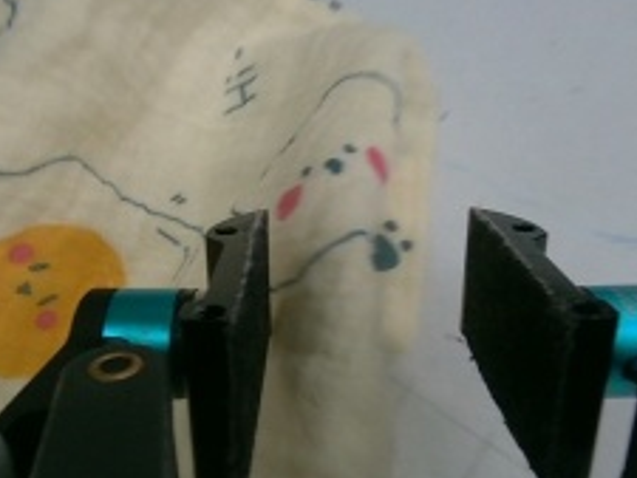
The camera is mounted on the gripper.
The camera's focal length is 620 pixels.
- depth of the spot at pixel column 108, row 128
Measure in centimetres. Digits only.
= 17.0
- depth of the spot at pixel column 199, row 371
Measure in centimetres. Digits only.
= 7.4
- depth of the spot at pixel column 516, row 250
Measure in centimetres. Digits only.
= 8.7
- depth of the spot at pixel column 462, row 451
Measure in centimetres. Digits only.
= 13.1
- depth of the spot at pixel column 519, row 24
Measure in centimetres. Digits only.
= 19.5
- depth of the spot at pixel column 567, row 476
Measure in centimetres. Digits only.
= 7.8
